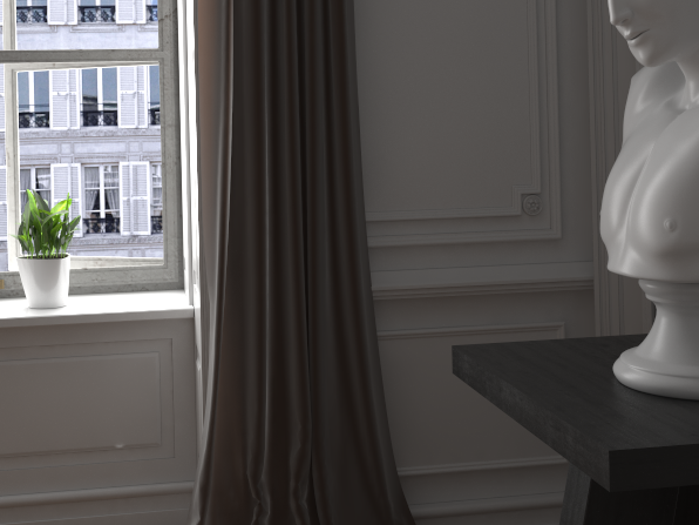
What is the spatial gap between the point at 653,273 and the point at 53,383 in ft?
6.48

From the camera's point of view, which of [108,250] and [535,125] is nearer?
[535,125]

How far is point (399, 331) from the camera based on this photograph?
118 inches

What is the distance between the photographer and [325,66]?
278cm

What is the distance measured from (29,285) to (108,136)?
3.15 m

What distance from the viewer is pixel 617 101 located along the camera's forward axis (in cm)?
286

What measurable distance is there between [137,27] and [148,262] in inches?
114

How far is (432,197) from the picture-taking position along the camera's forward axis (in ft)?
9.75

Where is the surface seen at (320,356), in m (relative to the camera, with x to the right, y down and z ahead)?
(-0.08, 0.24, 2.78)

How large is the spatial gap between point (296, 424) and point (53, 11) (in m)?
4.11

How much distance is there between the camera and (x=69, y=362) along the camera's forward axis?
3.16 meters

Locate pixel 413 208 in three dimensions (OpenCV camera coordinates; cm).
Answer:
(18, -15, 296)

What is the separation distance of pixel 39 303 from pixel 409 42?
4.53 feet

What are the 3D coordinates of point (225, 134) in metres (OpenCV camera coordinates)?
(-0.32, -0.33, 2.67)

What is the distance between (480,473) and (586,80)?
46.3 inches

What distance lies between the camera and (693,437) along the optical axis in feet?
5.34

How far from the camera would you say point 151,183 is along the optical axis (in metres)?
6.26

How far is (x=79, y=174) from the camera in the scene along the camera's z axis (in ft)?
20.3

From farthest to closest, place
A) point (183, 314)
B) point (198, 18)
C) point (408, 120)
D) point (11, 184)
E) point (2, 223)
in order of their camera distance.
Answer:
point (2, 223) > point (11, 184) > point (183, 314) > point (408, 120) > point (198, 18)

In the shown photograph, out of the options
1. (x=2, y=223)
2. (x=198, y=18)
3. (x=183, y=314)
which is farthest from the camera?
(x=2, y=223)

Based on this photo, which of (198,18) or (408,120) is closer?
(198,18)

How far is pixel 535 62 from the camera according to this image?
2.98 metres

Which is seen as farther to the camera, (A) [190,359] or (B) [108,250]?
(B) [108,250]
